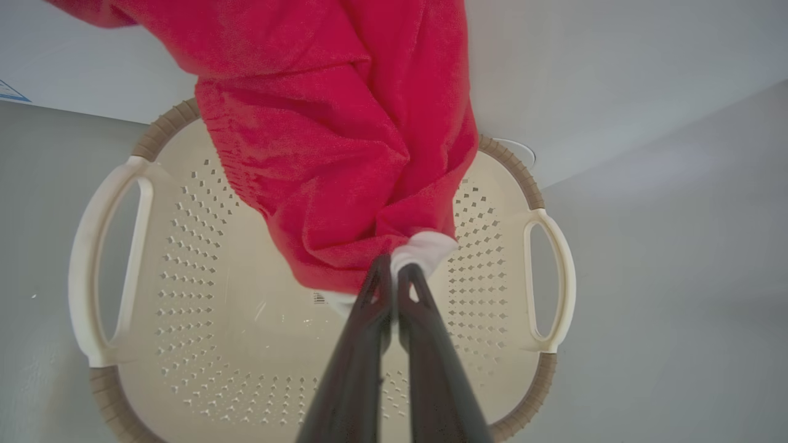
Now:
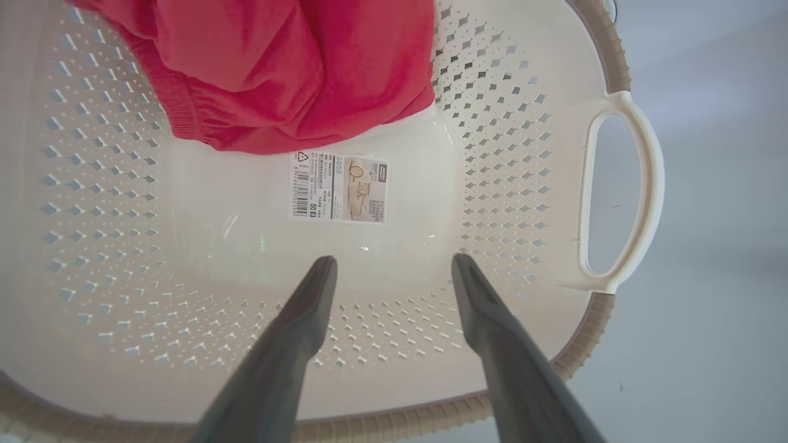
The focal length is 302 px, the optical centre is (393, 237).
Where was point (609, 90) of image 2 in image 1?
[531, 207]
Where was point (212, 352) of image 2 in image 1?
[260, 417]
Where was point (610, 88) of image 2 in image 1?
[531, 206]
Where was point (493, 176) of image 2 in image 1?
[466, 265]
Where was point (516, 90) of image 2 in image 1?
[473, 203]
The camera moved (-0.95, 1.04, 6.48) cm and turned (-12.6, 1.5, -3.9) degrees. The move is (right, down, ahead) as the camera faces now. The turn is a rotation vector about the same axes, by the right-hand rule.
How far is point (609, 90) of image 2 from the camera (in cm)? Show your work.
Same point in image 1: (531, 207)
Lens distortion: too large to triangulate
Estimated depth ≈ 14.2 cm
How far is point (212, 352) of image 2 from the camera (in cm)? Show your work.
Same point in image 1: (260, 417)
Lens distortion: small
Corrected for the turn = (260, 417) rotated by (12.6, -1.5, 3.9) degrees = (255, 329)
Parallax in x = 255 − 212 = 43 px
Pixels from centre = 255 − 393 = -138 px
Depth = (focal length × move right − pixels from centre × move ahead) / parallax = (302 × (-0.95) − (-138) × 6.48) / 43 = (-286.9 − (-894.24)) / 43 = 607.34 / 43 = 14.1 cm
